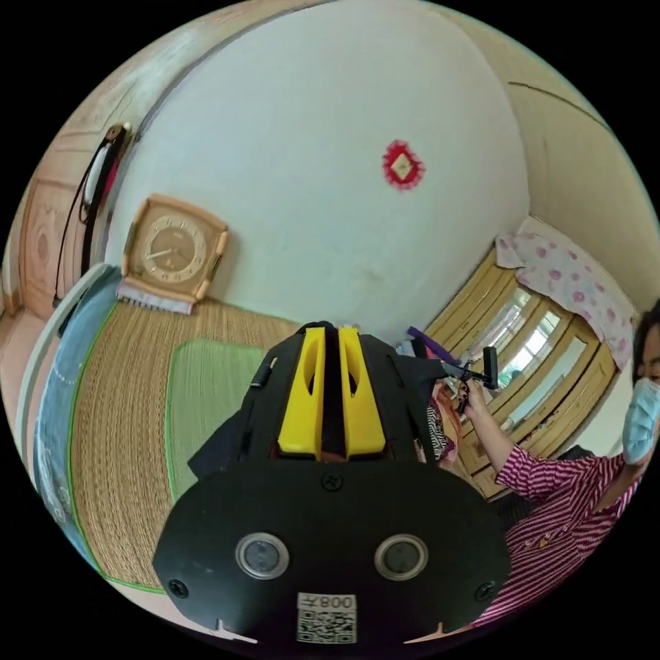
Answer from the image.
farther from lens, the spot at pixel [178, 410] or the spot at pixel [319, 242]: spot at pixel [319, 242]
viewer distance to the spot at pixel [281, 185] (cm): 82
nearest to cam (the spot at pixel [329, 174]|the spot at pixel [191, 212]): spot at pixel [191, 212]
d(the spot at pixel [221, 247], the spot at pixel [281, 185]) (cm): 46
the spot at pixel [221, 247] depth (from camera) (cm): 84
